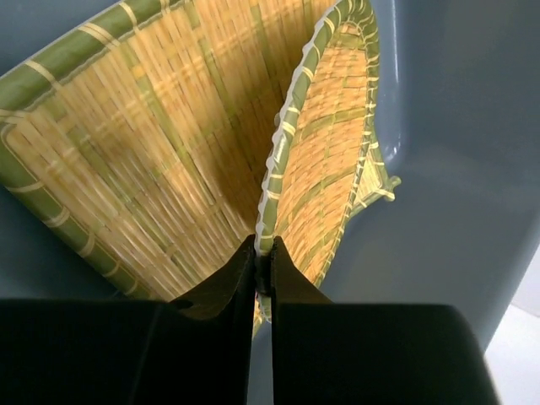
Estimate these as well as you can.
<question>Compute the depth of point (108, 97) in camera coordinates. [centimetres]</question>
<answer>12.5</answer>
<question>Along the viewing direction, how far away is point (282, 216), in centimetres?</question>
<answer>18.3</answer>
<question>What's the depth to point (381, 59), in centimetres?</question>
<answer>26.5</answer>
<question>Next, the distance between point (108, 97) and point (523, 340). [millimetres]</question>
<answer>643</answer>
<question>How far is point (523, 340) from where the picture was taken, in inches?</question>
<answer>20.0</answer>
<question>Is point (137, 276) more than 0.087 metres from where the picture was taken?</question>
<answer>Yes</answer>
